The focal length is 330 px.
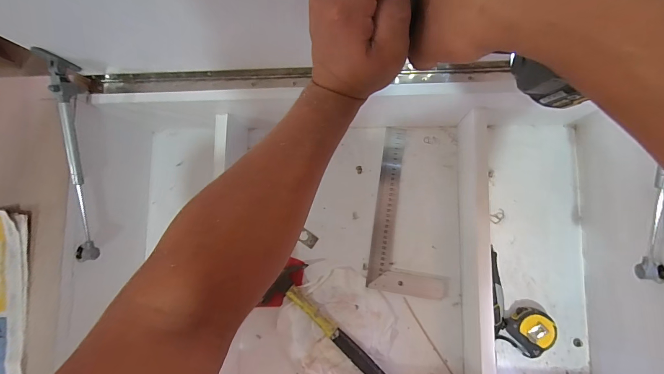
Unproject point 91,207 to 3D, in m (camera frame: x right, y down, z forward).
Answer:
(-0.381, 0.033, 0.520)

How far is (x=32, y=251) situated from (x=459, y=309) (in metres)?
0.684

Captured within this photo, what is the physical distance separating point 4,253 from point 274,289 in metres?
0.406

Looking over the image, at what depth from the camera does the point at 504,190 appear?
59.5 cm

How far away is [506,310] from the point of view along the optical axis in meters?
0.569

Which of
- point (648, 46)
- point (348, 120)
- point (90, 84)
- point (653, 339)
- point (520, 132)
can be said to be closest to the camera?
point (648, 46)

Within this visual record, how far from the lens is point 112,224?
0.570 meters

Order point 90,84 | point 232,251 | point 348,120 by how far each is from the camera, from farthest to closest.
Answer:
point 90,84 > point 348,120 > point 232,251

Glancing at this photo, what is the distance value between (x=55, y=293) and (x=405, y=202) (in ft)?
1.883

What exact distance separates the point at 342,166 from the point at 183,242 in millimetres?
440

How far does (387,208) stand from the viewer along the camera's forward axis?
612 mm

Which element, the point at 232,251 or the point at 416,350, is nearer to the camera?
the point at 232,251

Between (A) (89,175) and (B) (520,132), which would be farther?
(B) (520,132)

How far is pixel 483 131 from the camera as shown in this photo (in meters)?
0.514

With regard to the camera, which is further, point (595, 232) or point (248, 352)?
point (248, 352)

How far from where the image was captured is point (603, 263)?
0.526m

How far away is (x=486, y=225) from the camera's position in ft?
1.640

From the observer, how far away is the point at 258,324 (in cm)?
61.8

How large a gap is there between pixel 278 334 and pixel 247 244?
0.442 metres

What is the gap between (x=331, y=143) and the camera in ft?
0.928

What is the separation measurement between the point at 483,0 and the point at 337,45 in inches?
3.89

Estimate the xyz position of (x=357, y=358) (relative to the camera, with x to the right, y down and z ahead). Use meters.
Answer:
(0.045, 0.303, 0.581)

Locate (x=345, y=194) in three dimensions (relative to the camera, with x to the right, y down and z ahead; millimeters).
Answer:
(26, 14, 633)
